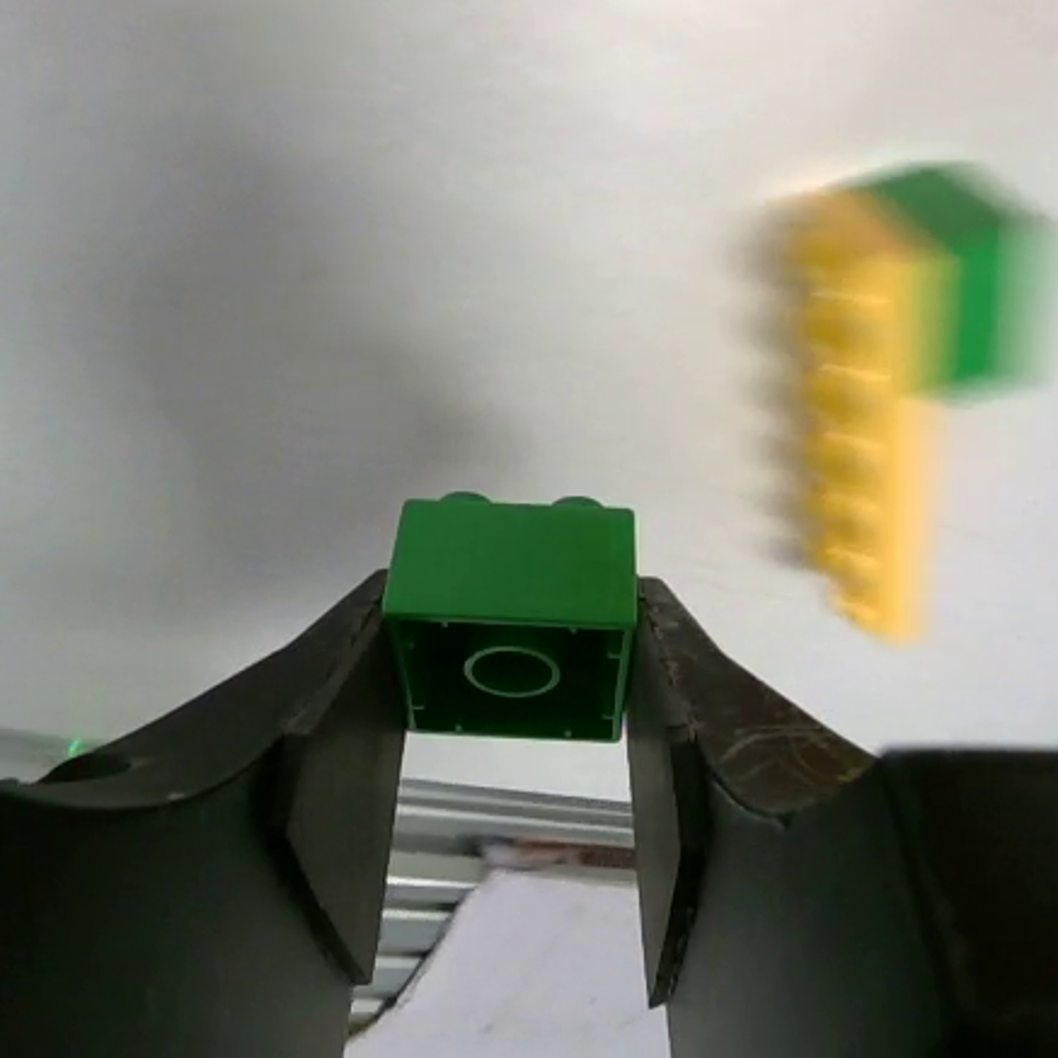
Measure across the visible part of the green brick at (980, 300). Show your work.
True span ≈ 4.1 cm
Opposite edges: (944, 165), (1002, 383)
Span in the image = √((1002 - 944)² + (383 - 165)²) = 226 px
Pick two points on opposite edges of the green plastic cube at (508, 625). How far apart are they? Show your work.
True span ≈ 3.7 cm
Opposite edges: (504, 734), (514, 504)
Span in the image = √((514 - 504)² + (734 - 504)²) = 230 px
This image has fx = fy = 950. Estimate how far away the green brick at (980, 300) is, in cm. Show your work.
Distance = focal length × true span / span in the image = 950 × 4.1 / 226 = 17.2 cm
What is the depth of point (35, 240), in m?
0.160
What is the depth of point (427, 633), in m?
0.135
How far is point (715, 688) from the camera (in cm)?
9.6
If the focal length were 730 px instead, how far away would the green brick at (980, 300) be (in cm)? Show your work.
Distance = focal length × true span / span in the image = 730 × 4.1 / 226 = 13.2 cm
